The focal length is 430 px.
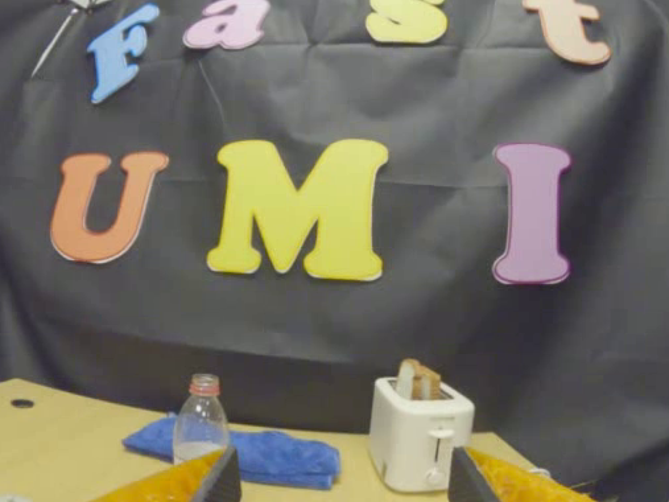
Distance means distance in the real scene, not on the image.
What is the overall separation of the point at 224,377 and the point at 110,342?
30.0cm

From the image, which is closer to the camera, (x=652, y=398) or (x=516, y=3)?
(x=652, y=398)

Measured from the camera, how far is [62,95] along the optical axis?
1.083 metres

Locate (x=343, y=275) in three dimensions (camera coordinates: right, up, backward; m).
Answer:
(0.017, -0.052, -0.793)

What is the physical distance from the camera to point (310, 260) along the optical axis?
81.0 centimetres

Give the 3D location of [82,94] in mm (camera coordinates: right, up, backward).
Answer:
(-785, 557, -1065)

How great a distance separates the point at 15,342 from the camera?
0.923 meters

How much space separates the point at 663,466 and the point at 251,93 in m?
1.265

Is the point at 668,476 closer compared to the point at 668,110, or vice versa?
the point at 668,476

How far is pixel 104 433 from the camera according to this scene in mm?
632

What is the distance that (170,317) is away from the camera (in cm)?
83.8

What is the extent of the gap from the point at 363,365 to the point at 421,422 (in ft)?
0.816

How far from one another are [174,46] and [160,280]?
2.494ft

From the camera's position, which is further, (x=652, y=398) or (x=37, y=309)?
(x=37, y=309)

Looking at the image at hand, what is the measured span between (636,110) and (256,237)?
0.853 m

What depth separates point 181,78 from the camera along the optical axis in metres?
0.989

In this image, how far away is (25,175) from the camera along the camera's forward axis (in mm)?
1008

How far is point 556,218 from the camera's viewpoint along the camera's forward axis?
2.258 feet

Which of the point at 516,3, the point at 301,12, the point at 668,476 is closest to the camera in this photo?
the point at 668,476

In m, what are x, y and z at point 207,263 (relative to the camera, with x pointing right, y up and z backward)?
(-0.263, -0.028, -0.851)

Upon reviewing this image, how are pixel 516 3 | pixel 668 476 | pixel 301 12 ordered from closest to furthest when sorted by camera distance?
pixel 668 476 < pixel 516 3 < pixel 301 12

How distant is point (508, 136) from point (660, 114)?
0.358 m

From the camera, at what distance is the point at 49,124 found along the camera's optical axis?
1.056 metres
